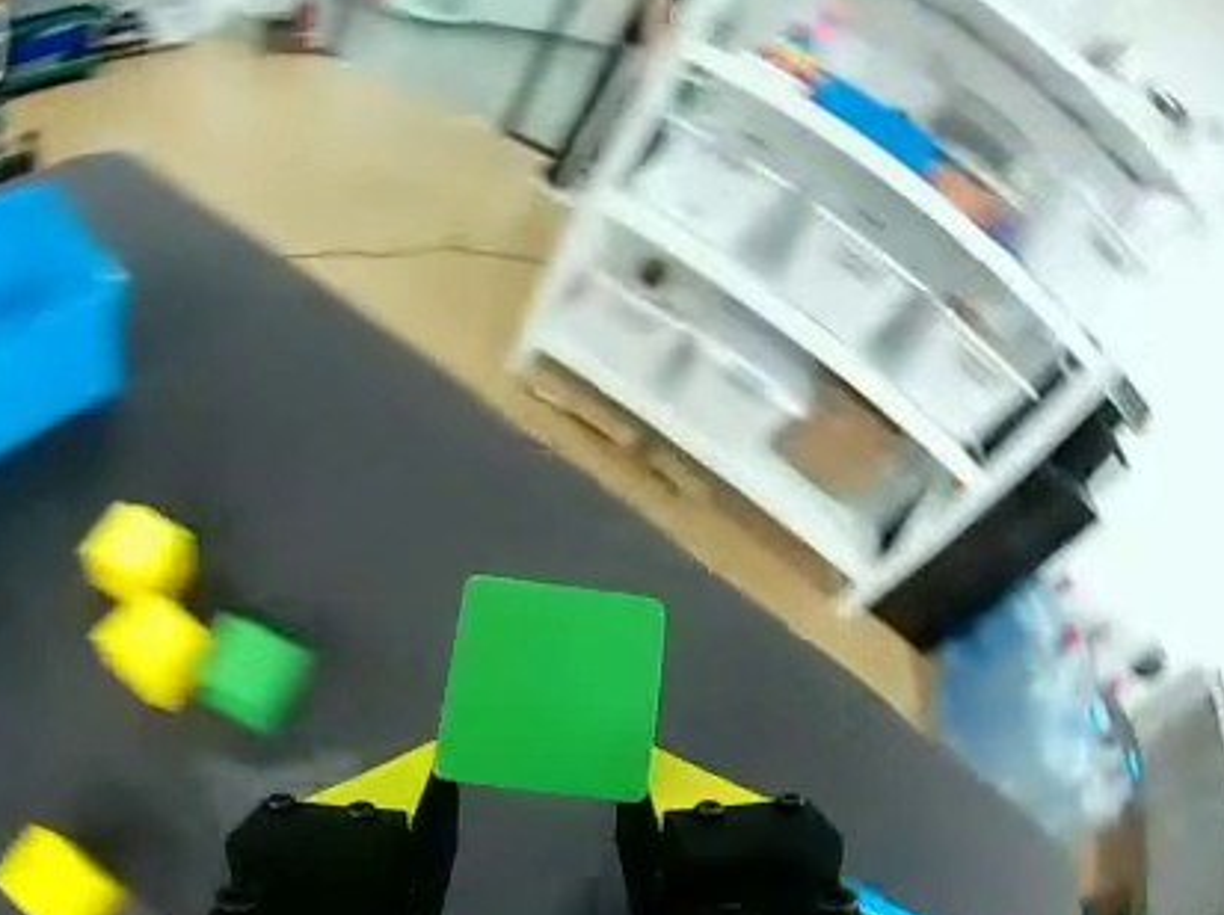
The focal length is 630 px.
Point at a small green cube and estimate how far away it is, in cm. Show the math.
Position in the image: (555, 691)
Opposite edges: (447, 676), (659, 702)
Size in pixels = sqrt((659 - 447)^2 + (702 - 676)^2) = 214 px
True size ≈ 3.0 cm
Depth = focal length * true size / size in pixels = 630 * 3.0 / 214 = 8.8 cm
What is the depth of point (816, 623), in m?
1.456
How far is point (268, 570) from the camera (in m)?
0.262
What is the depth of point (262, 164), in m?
1.797
